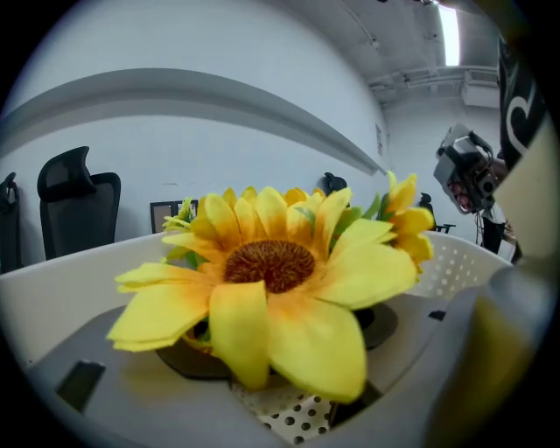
[INFO] point (164, 184) camera depth: 0.468 meters
[INFO] point (193, 125) observed depth: 0.482 meters
[INFO] camera range to point (227, 105): 0.542 meters
[INFO] point (169, 177) depth estimate: 0.474 meters
[INFO] foreground pick, point (227, 109) vs point (367, 191): Point (227, 109)
